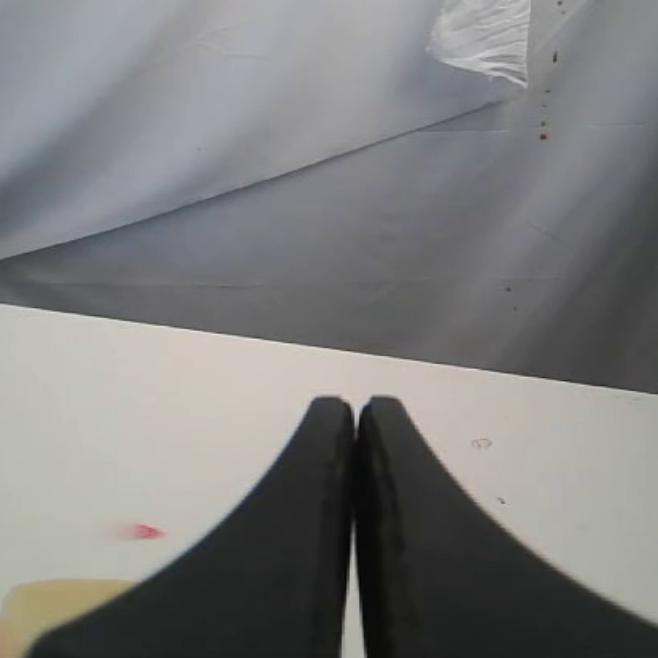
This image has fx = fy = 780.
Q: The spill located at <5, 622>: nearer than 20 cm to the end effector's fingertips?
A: No
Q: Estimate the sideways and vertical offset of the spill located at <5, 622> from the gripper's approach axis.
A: 14.9 cm to the left and 19.2 cm down
